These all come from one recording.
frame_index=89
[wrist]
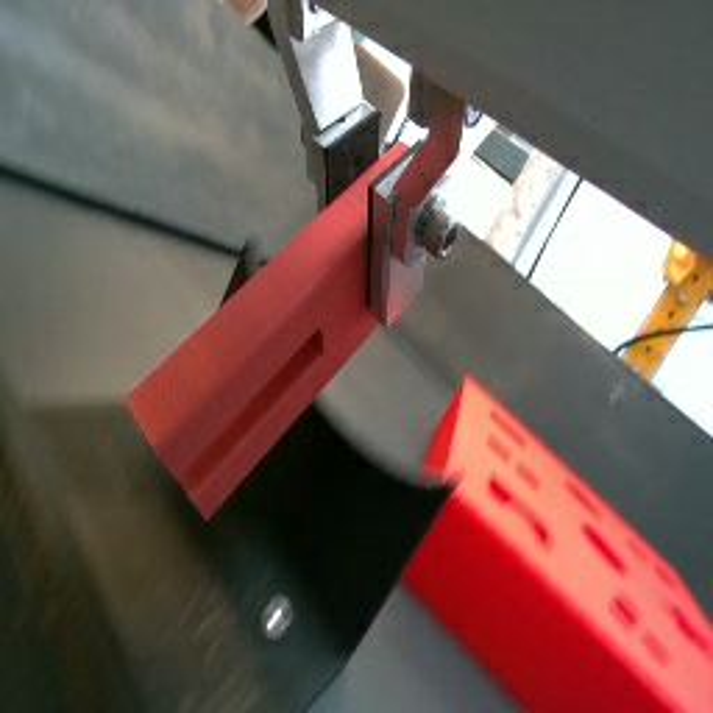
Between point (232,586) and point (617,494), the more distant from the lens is point (617,494).
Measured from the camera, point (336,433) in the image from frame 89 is 16.9cm away.
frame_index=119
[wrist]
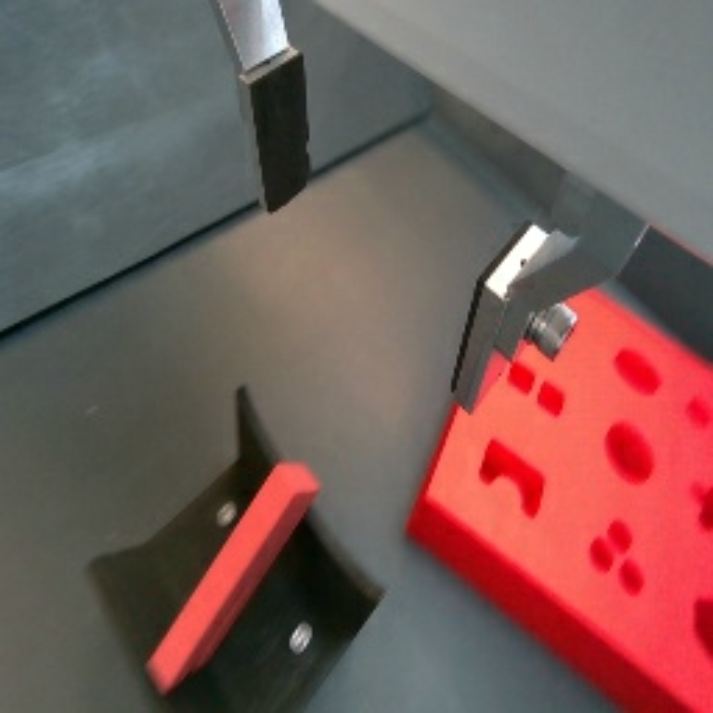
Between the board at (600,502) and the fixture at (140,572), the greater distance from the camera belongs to the board.
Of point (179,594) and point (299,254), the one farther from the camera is point (299,254).
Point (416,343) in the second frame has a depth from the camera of 39.7cm.
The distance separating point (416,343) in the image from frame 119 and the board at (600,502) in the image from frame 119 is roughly 17.2cm.
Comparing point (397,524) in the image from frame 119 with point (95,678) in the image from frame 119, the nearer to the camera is point (95,678) in the image from frame 119.
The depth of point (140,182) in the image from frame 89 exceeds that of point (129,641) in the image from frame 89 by 21.7cm.
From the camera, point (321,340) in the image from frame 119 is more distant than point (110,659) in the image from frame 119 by 13.1cm.
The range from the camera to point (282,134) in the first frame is 51.2cm.
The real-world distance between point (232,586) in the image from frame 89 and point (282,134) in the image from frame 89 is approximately 44.2cm.
